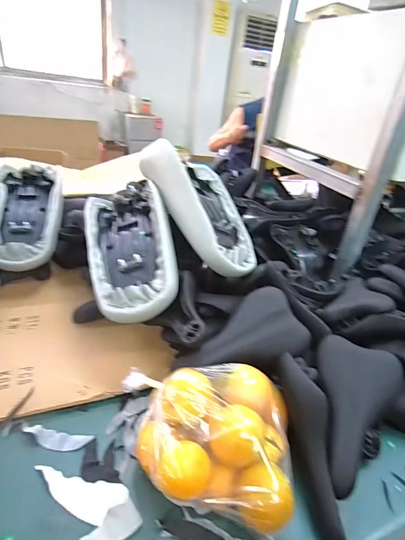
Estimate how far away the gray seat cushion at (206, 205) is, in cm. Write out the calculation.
Opposite edges: (156, 140), (246, 275)
Actual span ≈ 36.9 cm
Apparent span = sqrt((246 - 156)^2 + (275 - 140)^2) = 162 px
Focal length ≈ 320 px
Distance from the camera = focal length * actual span / apparent span = 320 * 36.9 / 162 = 72.9 cm
